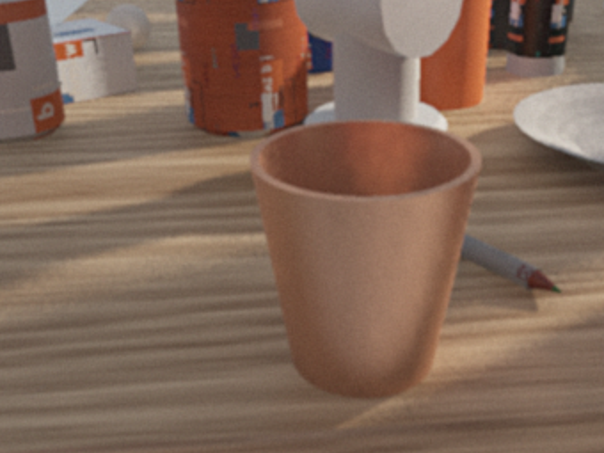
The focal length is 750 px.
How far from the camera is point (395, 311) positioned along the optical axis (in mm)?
229

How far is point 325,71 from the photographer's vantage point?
629 millimetres

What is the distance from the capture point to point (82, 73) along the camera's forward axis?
1.853ft

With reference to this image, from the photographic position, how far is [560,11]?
580mm

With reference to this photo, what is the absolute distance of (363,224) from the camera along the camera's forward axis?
8.26 inches

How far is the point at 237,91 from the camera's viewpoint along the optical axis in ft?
1.536

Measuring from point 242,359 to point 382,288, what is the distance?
0.235 feet

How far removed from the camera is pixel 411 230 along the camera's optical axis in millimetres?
213

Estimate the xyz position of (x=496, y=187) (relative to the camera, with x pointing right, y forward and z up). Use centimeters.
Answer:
(10.5, 40.3, 2.1)

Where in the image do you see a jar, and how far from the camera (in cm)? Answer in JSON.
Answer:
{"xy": [240, 20], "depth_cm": 44.9}

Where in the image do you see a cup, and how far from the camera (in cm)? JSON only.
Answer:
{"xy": [365, 249], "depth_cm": 21.4}

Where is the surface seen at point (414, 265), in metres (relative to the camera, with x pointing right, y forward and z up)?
(0.033, 0.221, -0.011)

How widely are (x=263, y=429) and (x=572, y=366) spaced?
4.32 inches

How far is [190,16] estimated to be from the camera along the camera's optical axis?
1.507 ft

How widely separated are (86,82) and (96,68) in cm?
1.4
